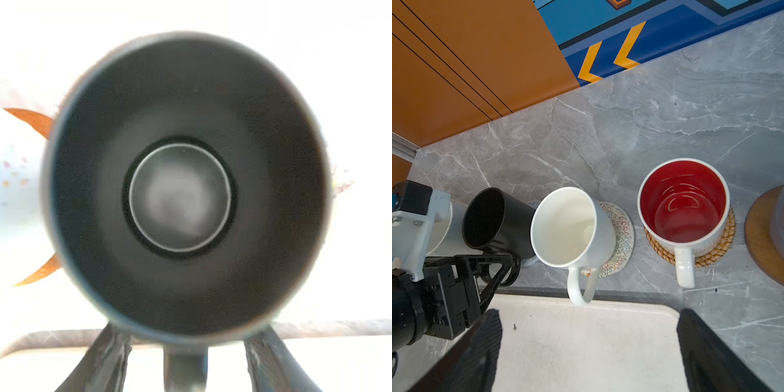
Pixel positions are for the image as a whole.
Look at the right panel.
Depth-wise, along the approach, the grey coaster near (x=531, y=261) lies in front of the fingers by 22.0 centimetres.
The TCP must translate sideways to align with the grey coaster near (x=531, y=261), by 9.7 centimetres left.
